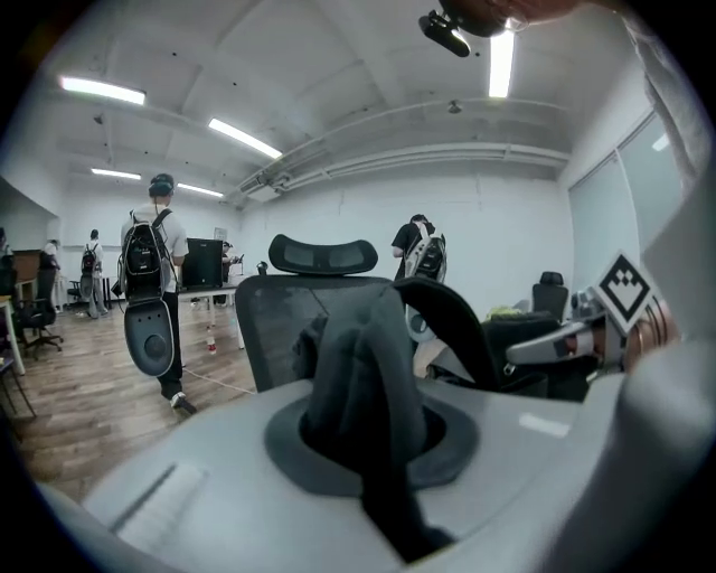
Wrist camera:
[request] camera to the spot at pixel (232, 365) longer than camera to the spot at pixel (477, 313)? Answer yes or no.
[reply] No.
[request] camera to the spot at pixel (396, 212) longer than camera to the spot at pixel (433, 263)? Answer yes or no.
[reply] Yes.
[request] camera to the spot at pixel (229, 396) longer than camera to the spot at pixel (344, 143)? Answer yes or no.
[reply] No.
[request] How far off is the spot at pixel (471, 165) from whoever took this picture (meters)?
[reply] 2.09
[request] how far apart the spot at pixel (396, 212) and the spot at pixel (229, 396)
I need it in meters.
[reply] 3.13
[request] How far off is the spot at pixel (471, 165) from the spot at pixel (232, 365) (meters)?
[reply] 4.14
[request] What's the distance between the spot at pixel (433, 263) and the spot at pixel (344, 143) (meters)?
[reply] 3.13
